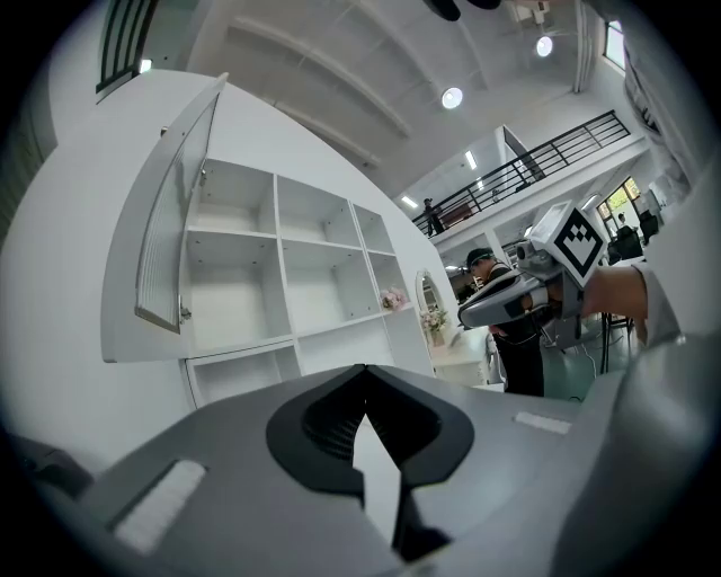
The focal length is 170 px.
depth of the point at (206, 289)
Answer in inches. From where the picture was taken, the point at (206, 289) is about 18.6 inches away.
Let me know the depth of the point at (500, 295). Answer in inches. From the lens, the point at (500, 295) is about 6.4 inches away.
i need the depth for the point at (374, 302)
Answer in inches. In this image, the depth of the point at (374, 302) is roughly 29.5 inches.
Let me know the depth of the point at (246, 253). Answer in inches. Looking through the camera, the point at (246, 253) is about 20.0 inches away.
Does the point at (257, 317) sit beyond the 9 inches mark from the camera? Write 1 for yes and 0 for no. 1
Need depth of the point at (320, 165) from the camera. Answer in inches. The distance between the camera and the point at (320, 165) comes out to 47.4 inches.
